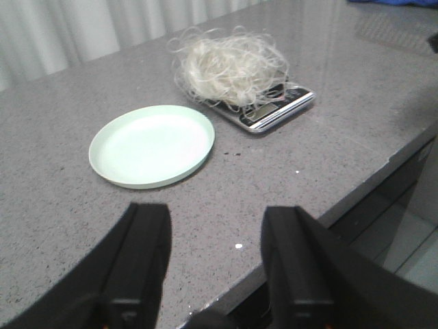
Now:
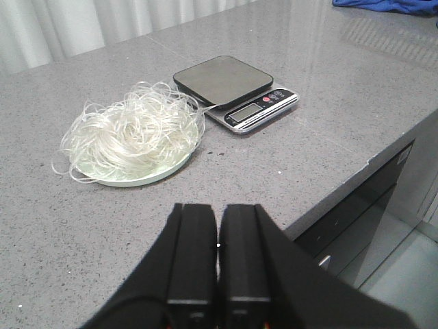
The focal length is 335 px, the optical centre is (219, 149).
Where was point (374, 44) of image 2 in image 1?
[390, 38]
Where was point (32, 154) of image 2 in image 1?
[52, 158]
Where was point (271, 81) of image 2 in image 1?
[286, 80]
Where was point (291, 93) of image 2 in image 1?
[307, 91]
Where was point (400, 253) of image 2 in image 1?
[422, 252]
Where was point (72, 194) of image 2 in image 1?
[92, 196]
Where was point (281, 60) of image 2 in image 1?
[296, 58]
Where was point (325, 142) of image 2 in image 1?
[343, 140]
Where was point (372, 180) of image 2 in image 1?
[393, 178]
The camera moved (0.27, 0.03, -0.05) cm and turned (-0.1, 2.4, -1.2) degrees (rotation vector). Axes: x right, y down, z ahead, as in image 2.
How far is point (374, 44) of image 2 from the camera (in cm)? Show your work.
In image 1: (390, 38)
Lens distortion: small
Corrected for the turn = (390, 38) rotated by (0.1, -2.4, 1.2) degrees = (375, 43)
Parallax in x = 375 - 374 = 1 px, too small to triangulate
Estimated depth ≈ 76.0 cm
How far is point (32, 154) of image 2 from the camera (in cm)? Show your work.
In image 1: (52, 158)
Lens distortion: small
Corrected for the turn = (52, 158) rotated by (0.1, -2.4, 1.2) degrees = (34, 154)
Parallax in x = 34 - 32 = 2 px, too small to triangulate
Estimated depth ≈ 50.2 cm
